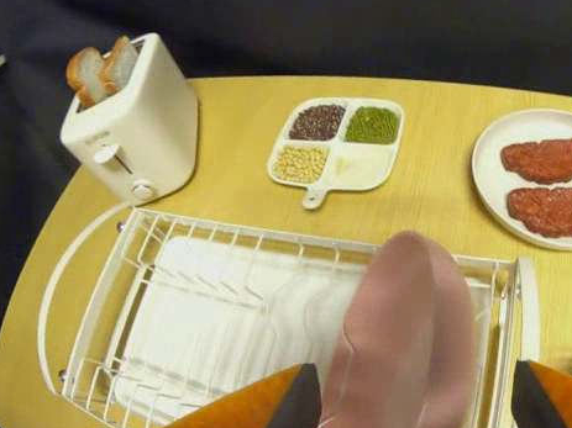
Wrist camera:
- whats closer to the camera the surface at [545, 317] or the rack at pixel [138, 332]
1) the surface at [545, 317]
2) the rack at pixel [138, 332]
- 1
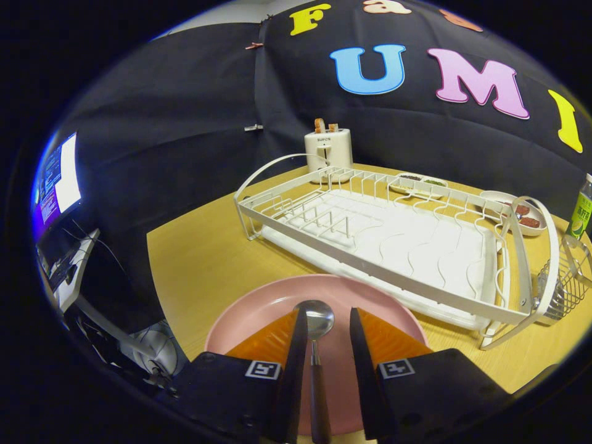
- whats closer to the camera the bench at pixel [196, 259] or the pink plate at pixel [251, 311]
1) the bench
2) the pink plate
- 2
